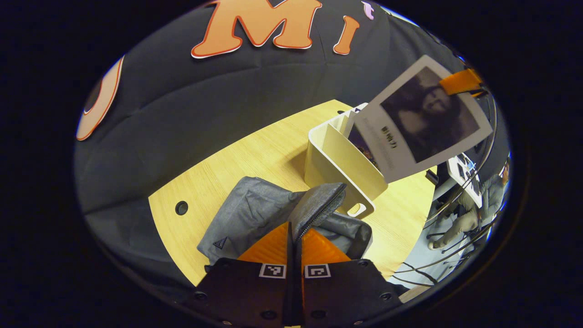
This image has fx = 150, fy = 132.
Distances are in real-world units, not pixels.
[INFO] pixel (383, 225)–pixel (211, 212) distance: 0.531 m
[INFO] depth at pixel (276, 266): 0.070 m
[INFO] pixel (252, 264) observed depth: 0.070 m
[INFO] far object pixel (374, 207) vs pixel (211, 212): pixel (211, 212)
[INFO] pixel (383, 225) camera distance: 0.353 m
[INFO] pixel (186, 115) depth: 0.298 m
